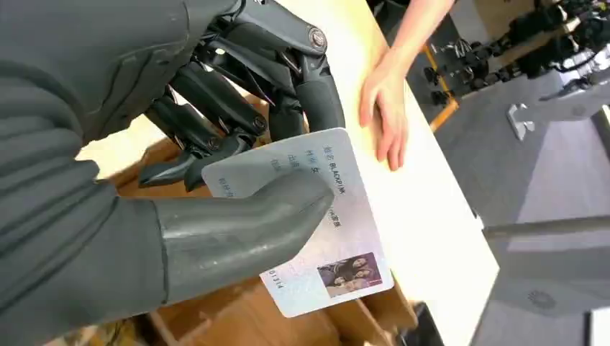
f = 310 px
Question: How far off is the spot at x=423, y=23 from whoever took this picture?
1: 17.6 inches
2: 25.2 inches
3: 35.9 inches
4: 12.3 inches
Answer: 1

